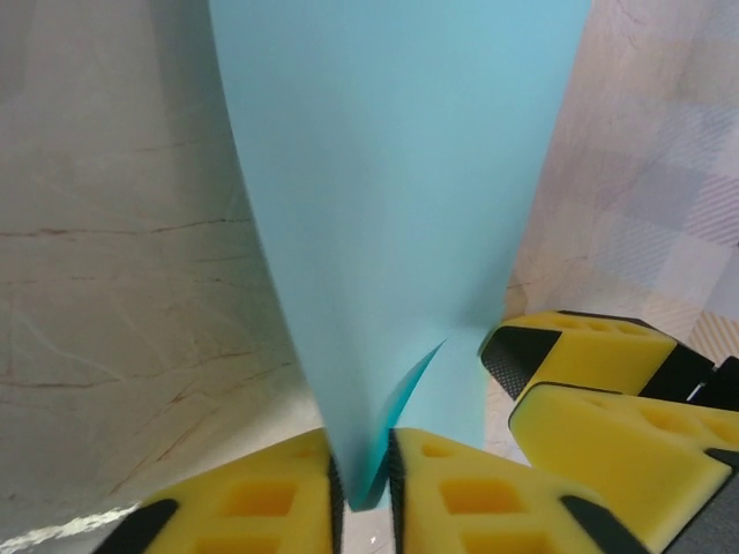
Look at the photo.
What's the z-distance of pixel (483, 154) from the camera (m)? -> approximately 0.112 meters
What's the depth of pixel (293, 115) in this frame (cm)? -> approximately 7.2 centimeters
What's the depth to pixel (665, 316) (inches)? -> approximately 15.4 inches
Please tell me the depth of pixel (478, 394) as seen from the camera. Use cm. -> approximately 16.8 centimeters
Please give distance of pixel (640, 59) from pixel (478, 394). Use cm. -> approximately 13.0 centimeters
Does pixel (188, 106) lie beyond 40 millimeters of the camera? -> yes
